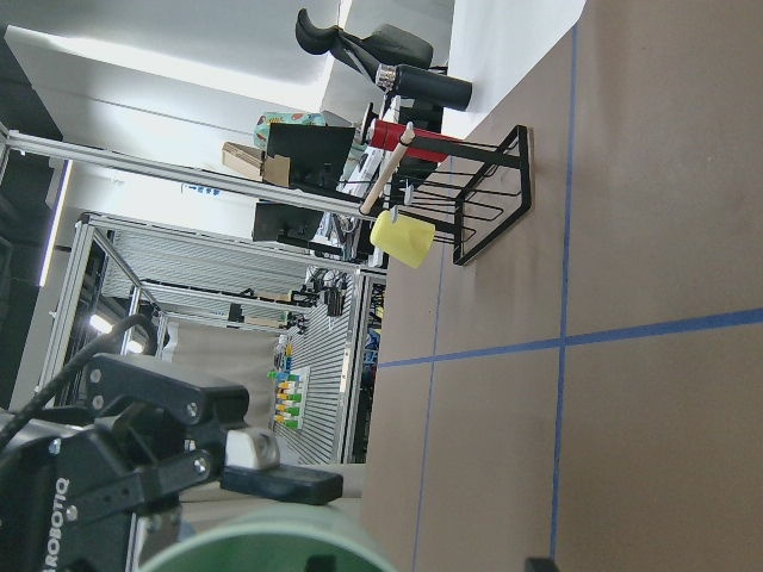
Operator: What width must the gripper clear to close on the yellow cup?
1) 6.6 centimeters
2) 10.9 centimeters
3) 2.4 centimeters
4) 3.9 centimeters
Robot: 1)
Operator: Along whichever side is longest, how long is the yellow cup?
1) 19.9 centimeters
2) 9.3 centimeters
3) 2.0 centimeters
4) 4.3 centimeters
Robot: 2)
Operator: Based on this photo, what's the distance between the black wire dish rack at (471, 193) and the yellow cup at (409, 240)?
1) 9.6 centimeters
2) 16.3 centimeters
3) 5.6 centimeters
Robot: 2)
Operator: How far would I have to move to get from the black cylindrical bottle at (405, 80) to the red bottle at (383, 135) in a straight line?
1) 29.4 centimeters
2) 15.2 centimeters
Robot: 2)
